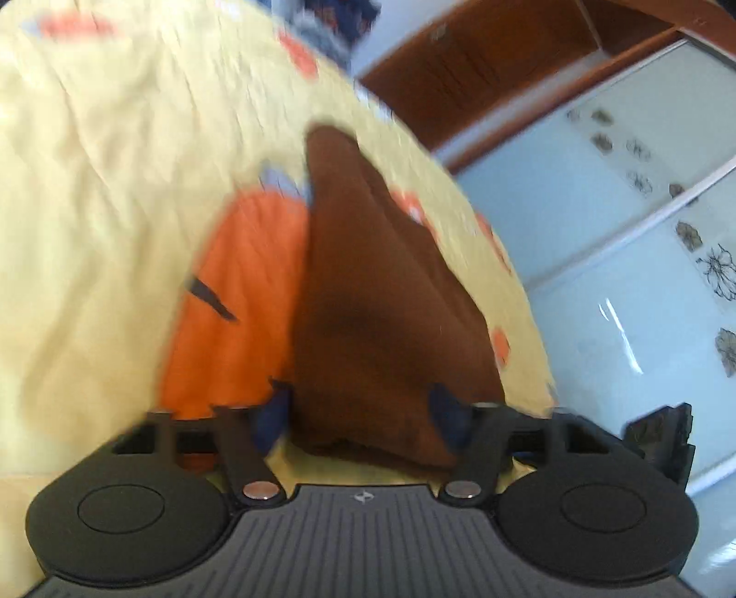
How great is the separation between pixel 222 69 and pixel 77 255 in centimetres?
23.6

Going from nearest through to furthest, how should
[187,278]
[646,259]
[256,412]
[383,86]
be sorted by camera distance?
[256,412]
[187,278]
[646,259]
[383,86]

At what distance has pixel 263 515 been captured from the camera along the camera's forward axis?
2.05 inches

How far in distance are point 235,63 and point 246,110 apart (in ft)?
0.280

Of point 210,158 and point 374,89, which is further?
point 374,89

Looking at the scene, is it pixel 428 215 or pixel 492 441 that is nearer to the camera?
pixel 492 441

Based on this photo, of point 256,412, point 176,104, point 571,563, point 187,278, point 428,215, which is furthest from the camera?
point 428,215

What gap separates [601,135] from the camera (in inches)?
39.64

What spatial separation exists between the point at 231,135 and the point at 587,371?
97.0 cm

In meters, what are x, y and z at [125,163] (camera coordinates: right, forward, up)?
(-0.119, 0.132, 0.072)

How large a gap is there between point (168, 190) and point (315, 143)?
16.0cm

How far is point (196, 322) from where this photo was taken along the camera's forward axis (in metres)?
0.135

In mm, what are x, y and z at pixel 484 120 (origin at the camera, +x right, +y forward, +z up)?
(958, 2308, 1471)

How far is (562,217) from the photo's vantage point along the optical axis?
40.91 inches

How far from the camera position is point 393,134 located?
556mm

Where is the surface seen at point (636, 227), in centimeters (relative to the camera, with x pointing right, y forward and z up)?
(85.9, 80.8, 25.1)

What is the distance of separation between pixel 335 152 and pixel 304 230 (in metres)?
0.087

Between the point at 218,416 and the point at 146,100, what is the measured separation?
196mm

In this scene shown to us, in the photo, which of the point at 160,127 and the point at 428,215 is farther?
the point at 428,215

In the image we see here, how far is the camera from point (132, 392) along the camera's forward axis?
0.101 meters

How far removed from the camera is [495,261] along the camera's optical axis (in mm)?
671

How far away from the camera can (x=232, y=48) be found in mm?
267

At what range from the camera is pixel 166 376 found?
11.5 cm
